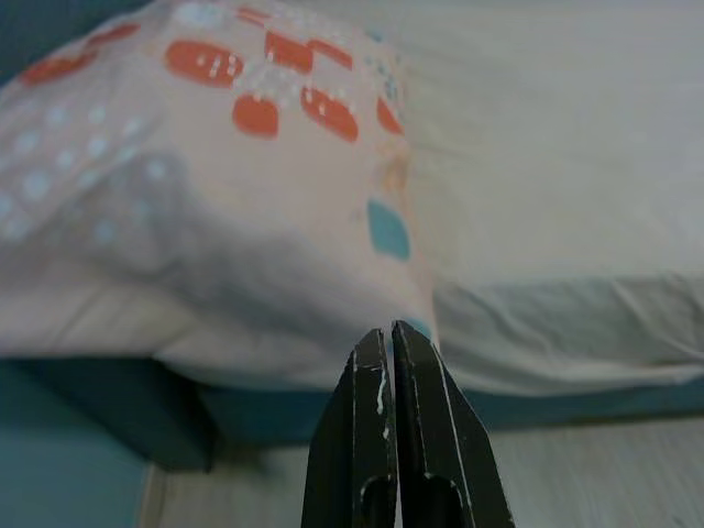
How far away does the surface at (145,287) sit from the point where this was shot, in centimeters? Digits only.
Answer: 32.5
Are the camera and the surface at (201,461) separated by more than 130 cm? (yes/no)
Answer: No
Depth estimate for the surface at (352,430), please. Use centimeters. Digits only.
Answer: 7.5
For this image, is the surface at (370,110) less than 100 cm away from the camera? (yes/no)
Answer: Yes
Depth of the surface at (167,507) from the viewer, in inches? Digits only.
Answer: 30.9
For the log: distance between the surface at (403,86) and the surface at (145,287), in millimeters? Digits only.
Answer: 490
